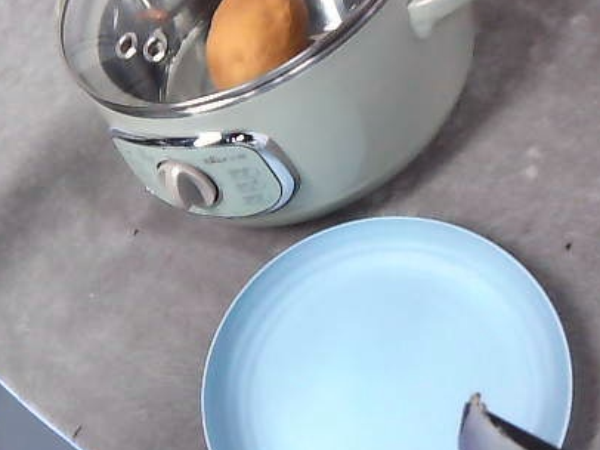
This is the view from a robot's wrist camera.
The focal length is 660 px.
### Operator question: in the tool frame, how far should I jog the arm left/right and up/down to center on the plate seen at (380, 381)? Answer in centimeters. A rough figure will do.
Right by 9 centimeters, down by 11 centimeters.

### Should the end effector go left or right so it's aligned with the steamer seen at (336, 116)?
Right.

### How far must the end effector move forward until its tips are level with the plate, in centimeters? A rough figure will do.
22 centimeters.

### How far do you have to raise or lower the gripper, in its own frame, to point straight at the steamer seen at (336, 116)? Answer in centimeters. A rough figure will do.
Up by 3 centimeters.

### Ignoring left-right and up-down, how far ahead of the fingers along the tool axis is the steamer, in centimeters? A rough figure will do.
25 centimeters.

